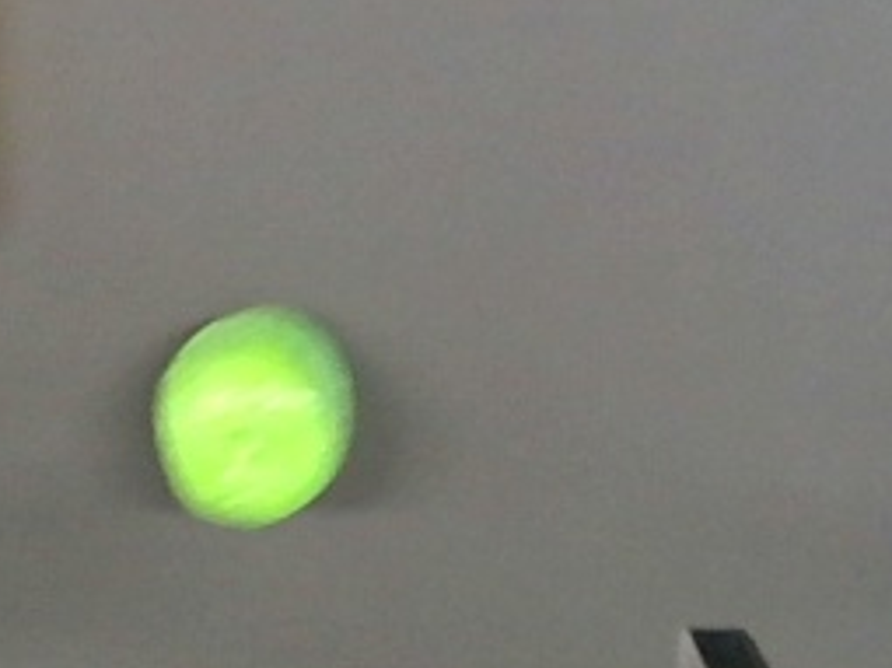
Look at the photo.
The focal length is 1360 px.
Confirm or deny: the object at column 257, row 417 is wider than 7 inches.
no
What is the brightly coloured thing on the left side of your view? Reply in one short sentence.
It's a round, bright green object that looks like a ball, though it's too blurry to be sure.
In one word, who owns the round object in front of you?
Unknown
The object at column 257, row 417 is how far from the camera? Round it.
roughly 19 inches
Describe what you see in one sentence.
A bright green, roundish object sits on a plain grey surface, with a small part of a dark, light-edged object showing at the bottom edge.
